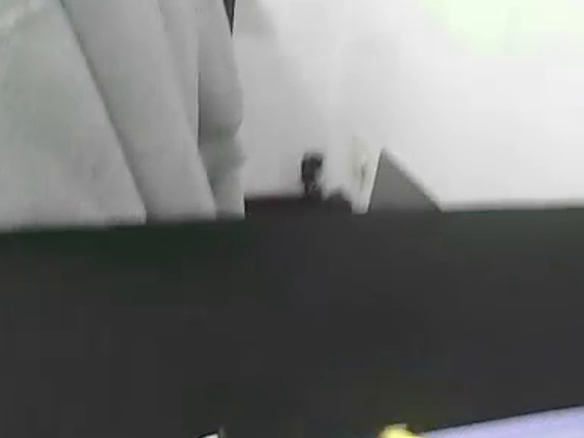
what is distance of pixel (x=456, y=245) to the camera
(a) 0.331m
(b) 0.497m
b
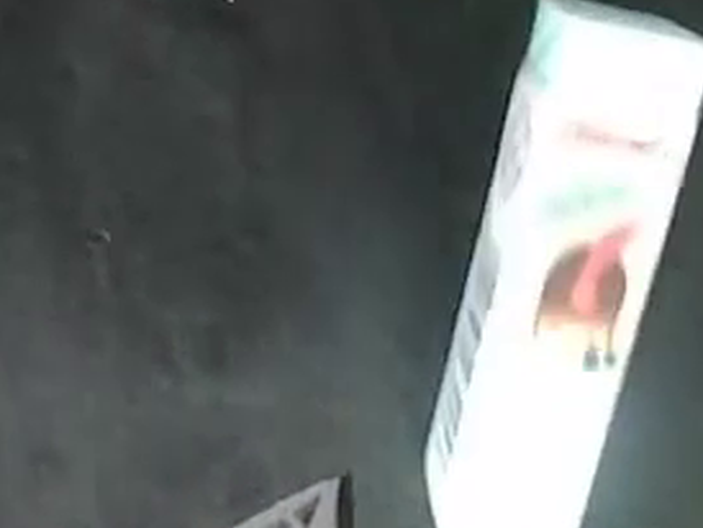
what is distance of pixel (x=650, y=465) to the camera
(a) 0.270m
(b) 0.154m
b
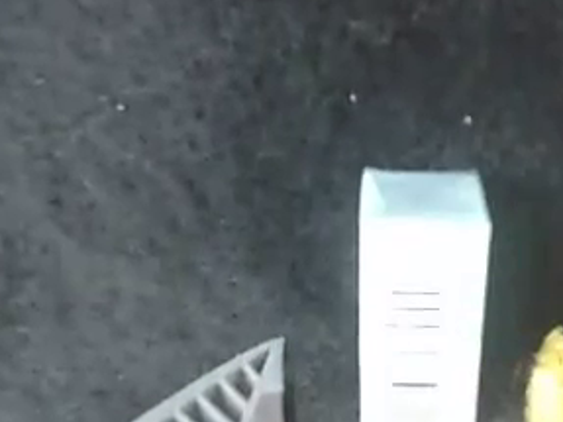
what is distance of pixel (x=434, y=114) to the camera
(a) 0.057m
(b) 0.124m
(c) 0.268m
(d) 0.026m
b
